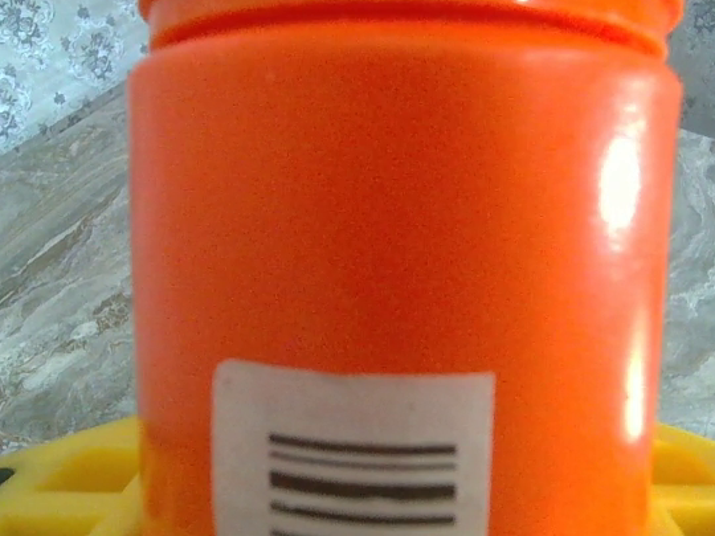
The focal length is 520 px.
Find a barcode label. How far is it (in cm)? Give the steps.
Location: (326, 458)
Edge pixels: (213, 450), (490, 456)
Apparent size = sqrt((490 - 213)**2 + (456 - 450)**2) = 277 px
Physical size ~ 2.5 cm
Depth = focal length * physical size / apparent size = 520 * 2.5 / 277 = 4.7 cm
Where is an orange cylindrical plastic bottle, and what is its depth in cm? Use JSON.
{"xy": [405, 111], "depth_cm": 4.1}
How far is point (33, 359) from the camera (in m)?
0.339
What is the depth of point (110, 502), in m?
0.057
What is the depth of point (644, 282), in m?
0.049
